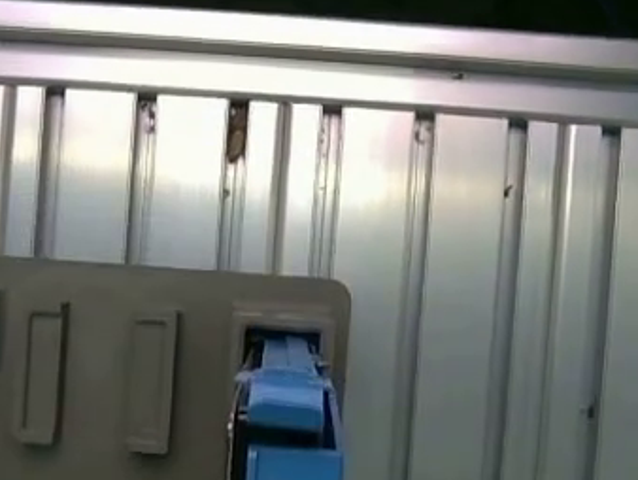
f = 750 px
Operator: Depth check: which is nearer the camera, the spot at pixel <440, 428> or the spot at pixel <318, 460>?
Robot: The spot at pixel <318, 460>
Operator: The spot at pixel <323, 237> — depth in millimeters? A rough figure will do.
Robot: Approx. 326 millimetres
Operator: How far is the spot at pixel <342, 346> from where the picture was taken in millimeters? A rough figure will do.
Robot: Approx. 320 millimetres
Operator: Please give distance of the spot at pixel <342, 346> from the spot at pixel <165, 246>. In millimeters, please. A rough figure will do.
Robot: Approx. 87 millimetres
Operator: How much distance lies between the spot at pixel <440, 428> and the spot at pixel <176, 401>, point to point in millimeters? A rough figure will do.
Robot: Approx. 114 millimetres
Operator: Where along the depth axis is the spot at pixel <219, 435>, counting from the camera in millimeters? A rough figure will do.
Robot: Approx. 309 millimetres
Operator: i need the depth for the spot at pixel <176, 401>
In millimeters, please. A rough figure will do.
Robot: Approx. 308 millimetres
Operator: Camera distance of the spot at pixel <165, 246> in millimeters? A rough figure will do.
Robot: Approx. 320 millimetres
